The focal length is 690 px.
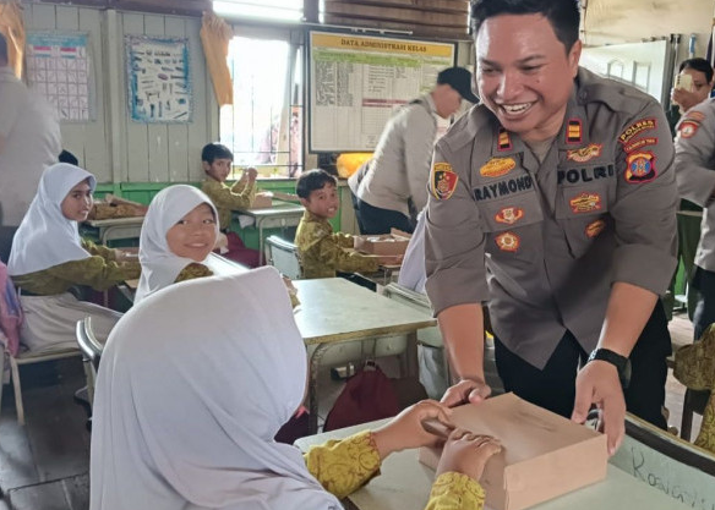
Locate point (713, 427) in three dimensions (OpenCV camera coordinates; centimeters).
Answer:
(75, 37, 145)

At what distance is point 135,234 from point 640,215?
3.82 meters

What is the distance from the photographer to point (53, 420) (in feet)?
10.6

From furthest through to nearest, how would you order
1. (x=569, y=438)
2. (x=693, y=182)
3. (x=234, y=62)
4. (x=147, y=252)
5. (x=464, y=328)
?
1. (x=234, y=62)
2. (x=147, y=252)
3. (x=693, y=182)
4. (x=464, y=328)
5. (x=569, y=438)

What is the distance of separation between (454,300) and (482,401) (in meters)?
0.24

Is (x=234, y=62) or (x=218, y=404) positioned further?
(x=234, y=62)

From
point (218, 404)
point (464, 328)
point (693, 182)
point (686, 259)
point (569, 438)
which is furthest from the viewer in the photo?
point (686, 259)

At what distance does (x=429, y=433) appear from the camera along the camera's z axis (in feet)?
4.01

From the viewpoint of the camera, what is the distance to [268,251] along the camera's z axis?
4.11m

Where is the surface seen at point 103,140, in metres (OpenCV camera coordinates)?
(-1.76, -0.80, 4.88)

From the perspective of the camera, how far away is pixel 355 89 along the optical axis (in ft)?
18.6

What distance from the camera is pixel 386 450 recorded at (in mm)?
1219

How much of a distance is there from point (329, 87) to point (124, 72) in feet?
5.12

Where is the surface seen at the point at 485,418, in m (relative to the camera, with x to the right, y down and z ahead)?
(0.22, 0.29, 1.21)

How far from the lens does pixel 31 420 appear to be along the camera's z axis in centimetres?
324

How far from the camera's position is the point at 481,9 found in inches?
50.8

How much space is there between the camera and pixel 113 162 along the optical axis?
193 inches

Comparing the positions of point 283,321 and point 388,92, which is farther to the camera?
point 388,92

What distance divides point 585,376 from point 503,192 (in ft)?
1.46

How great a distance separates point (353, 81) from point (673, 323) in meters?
3.08

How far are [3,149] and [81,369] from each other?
124cm

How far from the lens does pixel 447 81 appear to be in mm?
3985

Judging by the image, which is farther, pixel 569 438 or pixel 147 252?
pixel 147 252
